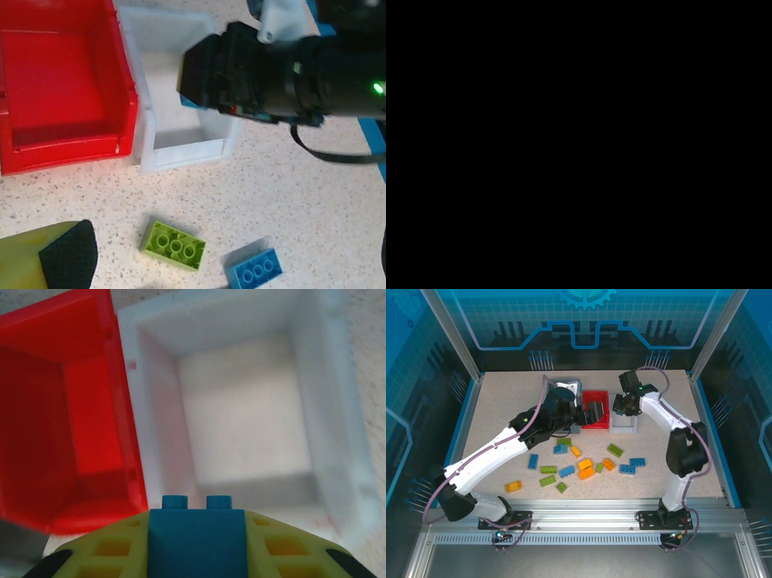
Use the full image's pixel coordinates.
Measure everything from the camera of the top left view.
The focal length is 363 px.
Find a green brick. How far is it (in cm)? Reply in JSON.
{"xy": [172, 244], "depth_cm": 38.8}
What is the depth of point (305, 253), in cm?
49.0
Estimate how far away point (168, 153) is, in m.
0.391
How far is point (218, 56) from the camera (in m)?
0.262
